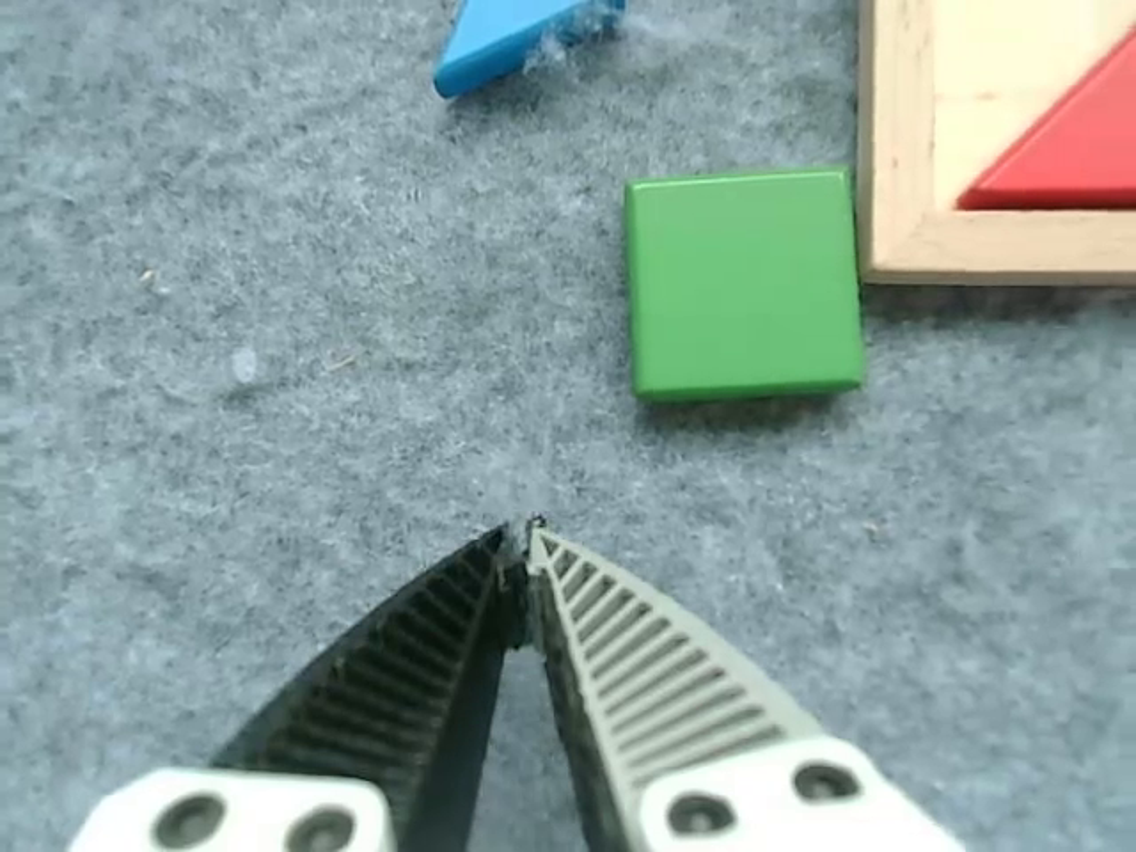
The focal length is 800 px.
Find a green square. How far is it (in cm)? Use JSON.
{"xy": [746, 279], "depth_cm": 12.5}
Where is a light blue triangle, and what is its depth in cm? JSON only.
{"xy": [512, 34], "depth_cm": 13.1}
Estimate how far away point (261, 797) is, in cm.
7.2
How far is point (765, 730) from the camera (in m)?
0.083
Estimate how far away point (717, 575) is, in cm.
13.3
